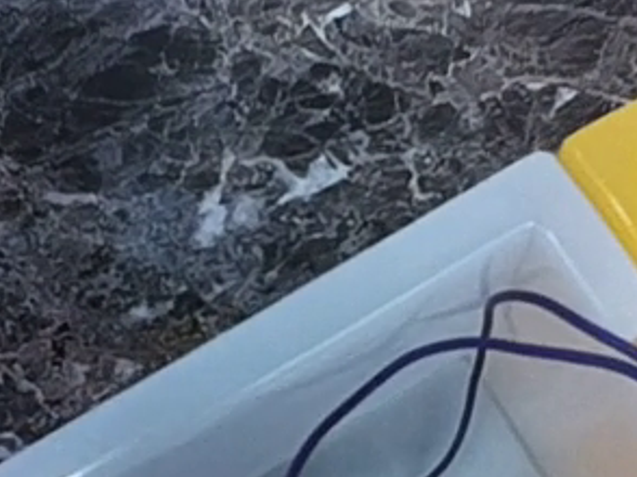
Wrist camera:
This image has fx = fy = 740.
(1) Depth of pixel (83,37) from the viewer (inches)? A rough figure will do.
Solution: Its depth is about 9 inches.
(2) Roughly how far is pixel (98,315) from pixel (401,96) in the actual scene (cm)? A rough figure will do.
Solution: Approximately 10 centimetres.
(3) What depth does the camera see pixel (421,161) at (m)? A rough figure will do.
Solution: Pixel (421,161) sits about 0.20 metres away.
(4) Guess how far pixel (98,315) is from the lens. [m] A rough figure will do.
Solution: About 0.19 metres.
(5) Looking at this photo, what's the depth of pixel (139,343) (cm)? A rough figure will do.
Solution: It's 18 centimetres away.
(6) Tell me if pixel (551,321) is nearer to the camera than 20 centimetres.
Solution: yes
